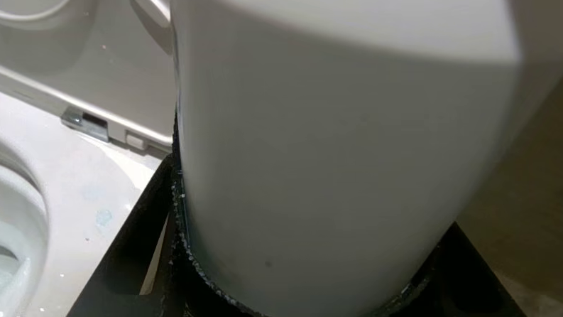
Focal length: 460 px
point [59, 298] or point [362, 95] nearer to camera Point [362, 95].
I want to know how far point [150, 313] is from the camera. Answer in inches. Approx. 2.9 in.
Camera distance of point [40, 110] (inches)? Approx. 18.6 in.
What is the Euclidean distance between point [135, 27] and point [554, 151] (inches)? Approx. 23.9 in.
